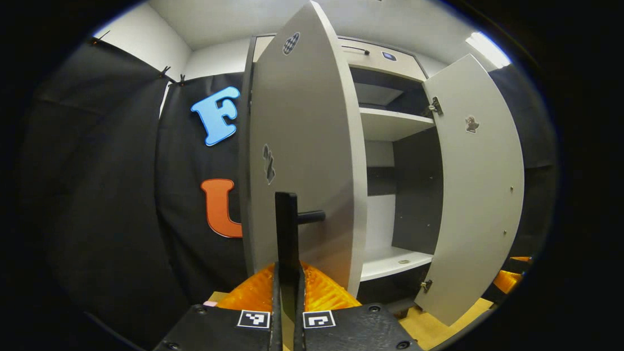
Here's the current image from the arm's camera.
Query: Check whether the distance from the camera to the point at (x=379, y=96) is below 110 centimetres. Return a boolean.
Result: true
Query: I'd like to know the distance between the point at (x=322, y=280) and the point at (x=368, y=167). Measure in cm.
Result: roughly 57.5 centimetres
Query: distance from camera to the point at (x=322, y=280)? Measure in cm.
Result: It's 9.7 centimetres away.
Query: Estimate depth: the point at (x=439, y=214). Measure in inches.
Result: Maybe 15.5 inches.
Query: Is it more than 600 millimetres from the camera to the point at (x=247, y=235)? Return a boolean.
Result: false
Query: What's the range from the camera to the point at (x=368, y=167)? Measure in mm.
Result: 627 millimetres.
